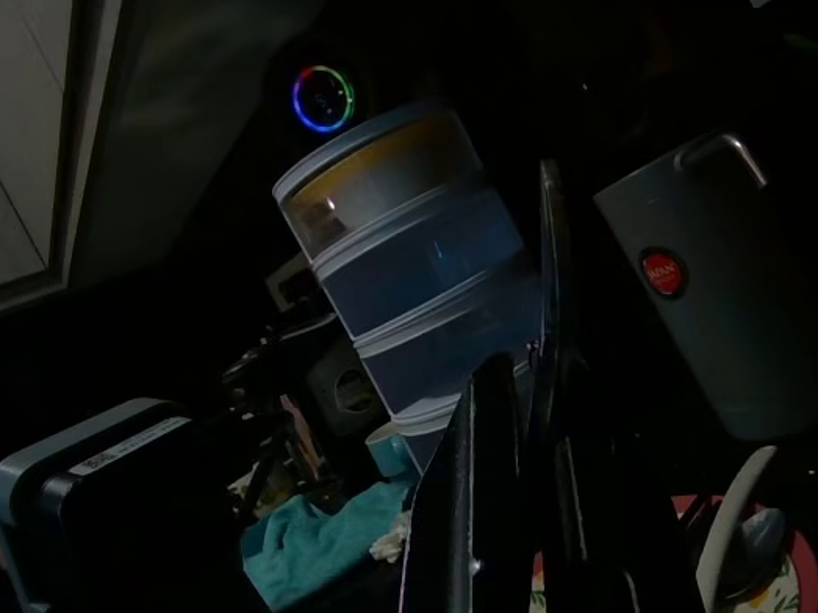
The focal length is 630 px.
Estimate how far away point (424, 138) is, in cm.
67.6
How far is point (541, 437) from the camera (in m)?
0.08
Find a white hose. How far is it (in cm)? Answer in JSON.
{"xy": [739, 494], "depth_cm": 39.8}
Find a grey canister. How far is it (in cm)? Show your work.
Position in the image: (688, 219)
Opposite edges: (662, 156), (813, 425)
Span in pixels = √((813 − 662)² + (425 − 156)²) = 308 px
True span ≈ 23.1 cm
Distance = focal length × true span ÷ span in pixels = 630 × 23.1 ÷ 308 = 47.2 cm
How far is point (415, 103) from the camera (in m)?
0.68
